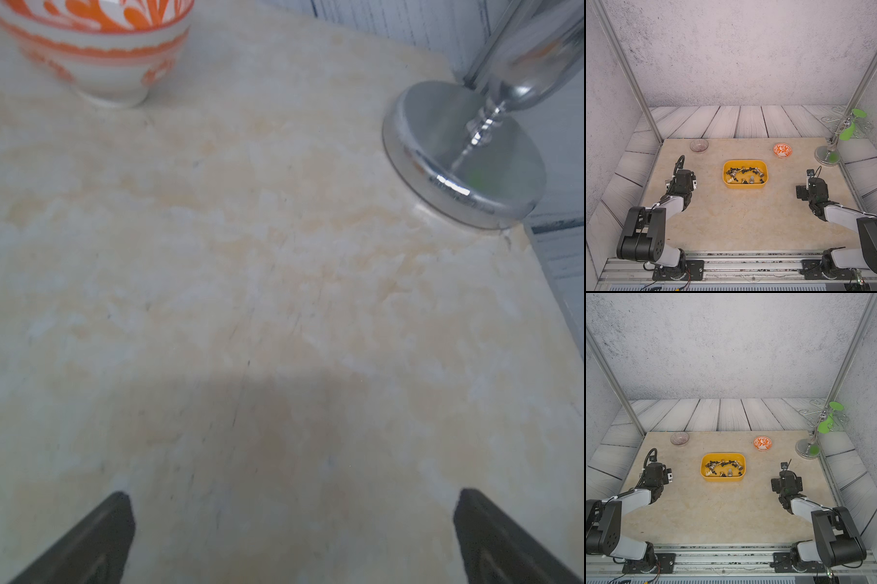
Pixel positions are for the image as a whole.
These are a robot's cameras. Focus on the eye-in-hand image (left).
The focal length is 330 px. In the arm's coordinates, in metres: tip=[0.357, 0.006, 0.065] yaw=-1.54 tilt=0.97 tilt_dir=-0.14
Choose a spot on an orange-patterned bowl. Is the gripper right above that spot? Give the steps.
Orange-patterned bowl: pixel (97, 45)
Going straight down, the gripper lands at: (266, 491)
Gap right in the picture ≈ -0.103 m
Gap up in the picture ≈ 0.177 m
Picture right, in the arm's axes = (cos(yaw), sin(yaw)) = (cos(-1.54), sin(-1.54)) = (0.031, -1.000)
Picture up, in the arm's axes = (-sin(yaw), cos(yaw)) = (1.000, 0.031)
Move = gap right × picture right + gap up × picture up = -0.103 × (0.031, -1.000) + 0.177 × (1.000, 0.031) = (0.174, 0.108) m
Target = tip + move = (0.357, 0.006) + (0.174, 0.108) = (0.531, 0.114) m
Length of the move = √(0.174² + 0.108²) = 0.205 m
Lined up (within 0.02 m)? 0.205 ≥ 0.02, so no
